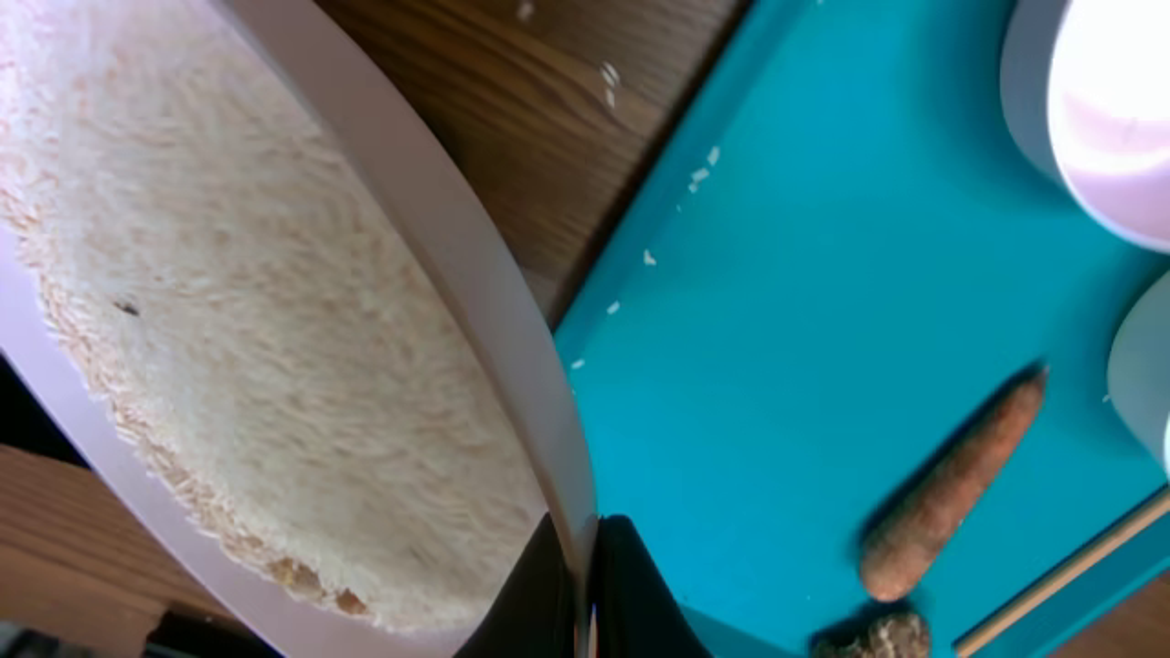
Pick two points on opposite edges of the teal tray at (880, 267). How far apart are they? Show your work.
Real size ≈ 22.7 cm
Edge pixels: (560, 328), (1114, 328)
Apparent size = 1114 - 560 = 554 px
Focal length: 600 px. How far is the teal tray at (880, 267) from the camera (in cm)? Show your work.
Distance = focal length * real size / apparent size = 600 * 22.7 / 554 = 24.6 cm
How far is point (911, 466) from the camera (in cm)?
27.3
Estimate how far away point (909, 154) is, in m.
0.21
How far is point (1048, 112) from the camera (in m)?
0.16
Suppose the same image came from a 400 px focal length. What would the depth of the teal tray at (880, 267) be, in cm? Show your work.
Distance = focal length * real size / apparent size = 400 * 22.7 / 554 = 16.4 cm
